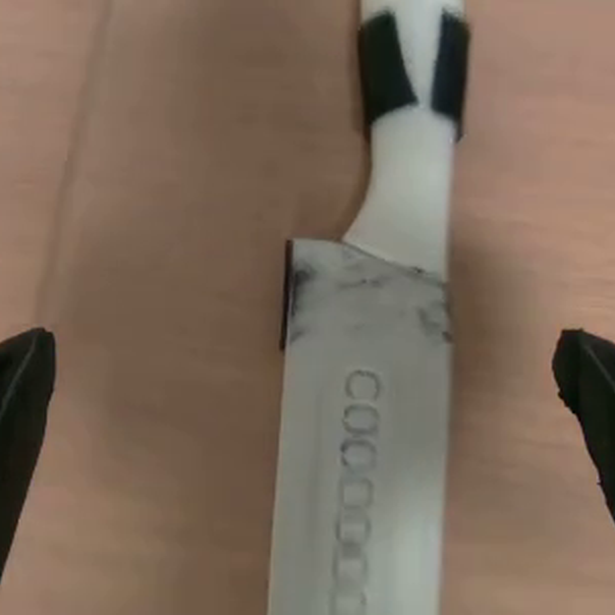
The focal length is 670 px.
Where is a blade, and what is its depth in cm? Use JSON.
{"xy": [300, 375], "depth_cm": 18.6}
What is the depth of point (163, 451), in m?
0.192
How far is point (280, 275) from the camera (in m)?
0.204
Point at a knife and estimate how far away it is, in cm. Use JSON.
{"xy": [375, 467], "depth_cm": 17.9}
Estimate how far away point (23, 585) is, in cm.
18.4
